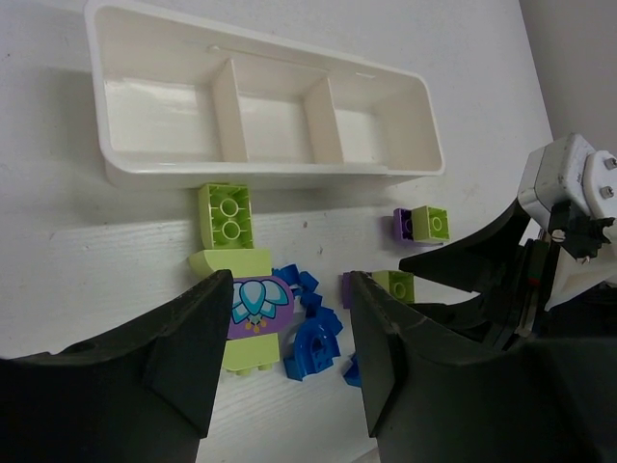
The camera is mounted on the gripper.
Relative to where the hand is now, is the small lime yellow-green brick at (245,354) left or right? Left
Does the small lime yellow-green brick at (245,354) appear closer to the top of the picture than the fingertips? No
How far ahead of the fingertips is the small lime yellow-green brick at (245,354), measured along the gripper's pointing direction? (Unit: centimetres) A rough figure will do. 1 cm
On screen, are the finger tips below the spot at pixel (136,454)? No
